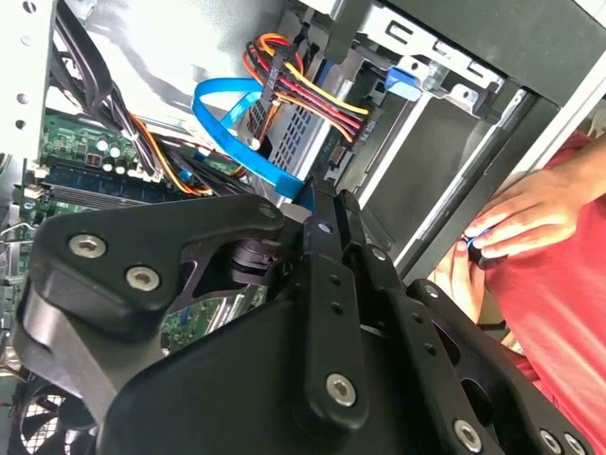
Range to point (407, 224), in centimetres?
About 26.7 centimetres
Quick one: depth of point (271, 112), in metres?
About 0.250 metres
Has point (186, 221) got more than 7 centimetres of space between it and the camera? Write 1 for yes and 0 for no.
1
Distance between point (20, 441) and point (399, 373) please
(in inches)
About 13.9 inches
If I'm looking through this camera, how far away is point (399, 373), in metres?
About 0.083 metres
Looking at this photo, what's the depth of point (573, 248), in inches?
About 22.0 inches
